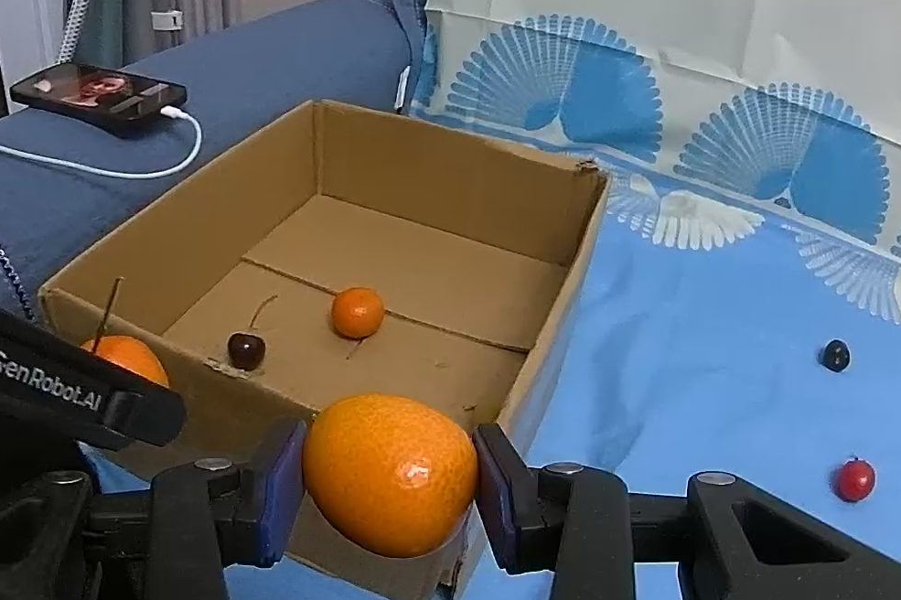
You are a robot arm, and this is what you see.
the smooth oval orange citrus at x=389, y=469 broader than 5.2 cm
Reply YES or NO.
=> NO
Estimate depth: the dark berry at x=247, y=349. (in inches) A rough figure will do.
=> 18 in
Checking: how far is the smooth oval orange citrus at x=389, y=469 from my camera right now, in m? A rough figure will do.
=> 0.12 m
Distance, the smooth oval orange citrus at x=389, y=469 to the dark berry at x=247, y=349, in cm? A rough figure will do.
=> 36 cm
